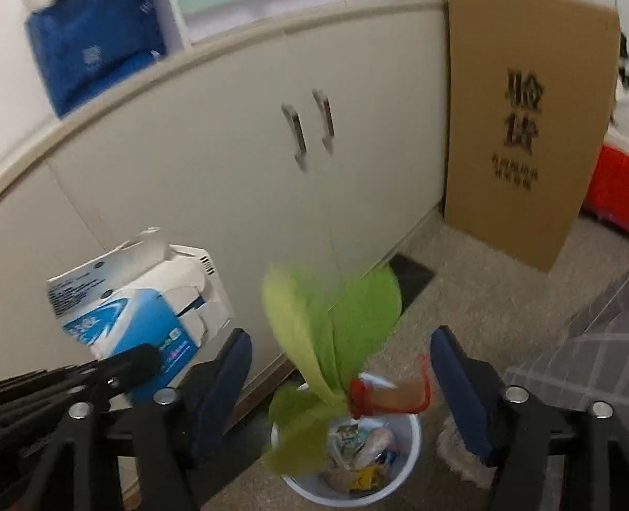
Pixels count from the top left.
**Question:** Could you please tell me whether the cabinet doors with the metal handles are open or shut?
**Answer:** They are shut.

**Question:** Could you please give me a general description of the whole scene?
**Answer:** A gripper's dark jaws are in the foreground, with green leaves and a reddish-orange piece between them, above a pale bin holding some rubbish. A blue and white carton is on the left, in front of a pale curved cabinet with two metal handles. A tall brown cardboard box stands on the speckled floor in the background, near something red.

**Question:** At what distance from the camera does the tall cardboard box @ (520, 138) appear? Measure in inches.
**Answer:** 26.6 in

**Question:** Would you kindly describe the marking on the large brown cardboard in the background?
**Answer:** Dark printed Chinese characters.

